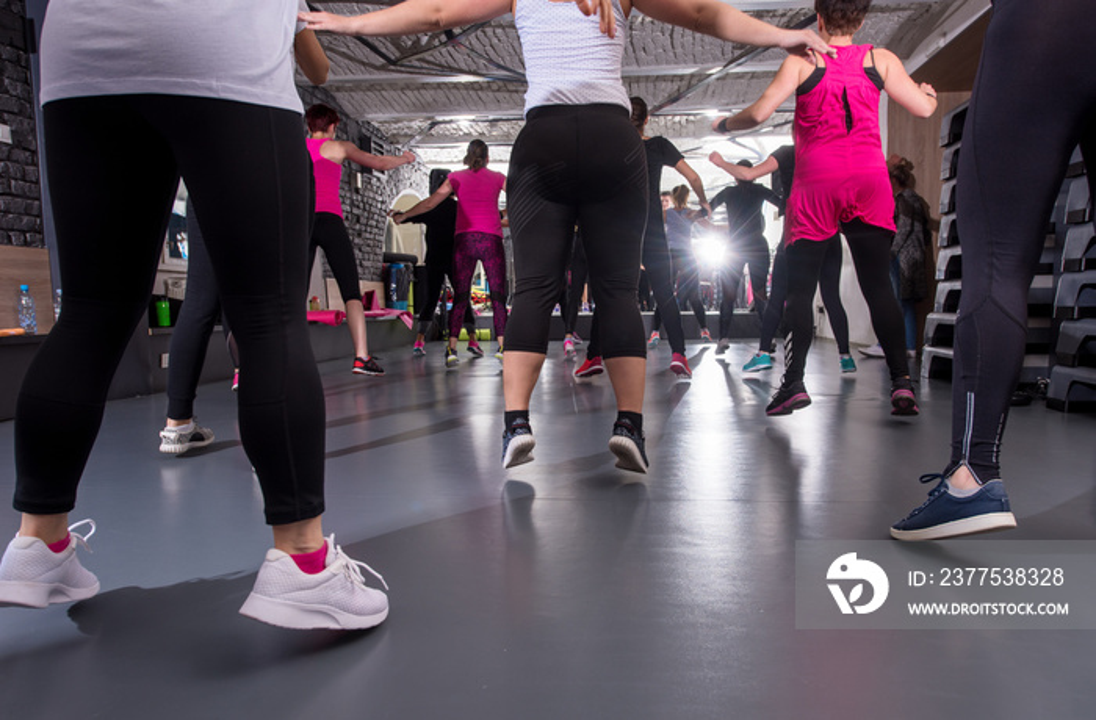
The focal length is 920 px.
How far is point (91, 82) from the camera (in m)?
1.530
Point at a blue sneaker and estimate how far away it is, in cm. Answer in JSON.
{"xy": [955, 512], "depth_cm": 183.2}
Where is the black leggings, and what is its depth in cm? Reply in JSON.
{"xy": [124, 268], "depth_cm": 162.7}
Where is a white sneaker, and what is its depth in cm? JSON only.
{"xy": [315, 594], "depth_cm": 157.6}
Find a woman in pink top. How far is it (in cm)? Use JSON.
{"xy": [335, 224], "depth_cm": 476.9}
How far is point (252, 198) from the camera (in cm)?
154.0
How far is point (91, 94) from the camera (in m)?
1.534
